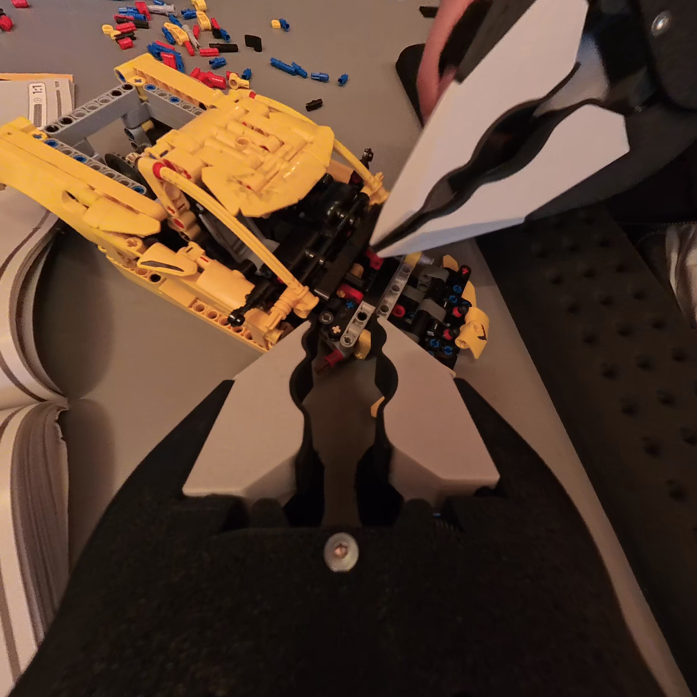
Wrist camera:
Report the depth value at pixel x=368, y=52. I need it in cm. The estimated depth of pixel x=368, y=52 from the camera is 30.3 centimetres.
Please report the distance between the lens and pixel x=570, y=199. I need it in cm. Pixel x=570, y=199 lies at roughly 12.0 centimetres from the camera.
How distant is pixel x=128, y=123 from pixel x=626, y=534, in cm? Pixel x=626, y=534 and pixel x=128, y=123 sit about 35.4 centimetres from each other.
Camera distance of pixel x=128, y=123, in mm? The depth of pixel x=128, y=123 is 170 millimetres.
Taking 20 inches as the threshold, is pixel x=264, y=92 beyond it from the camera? no
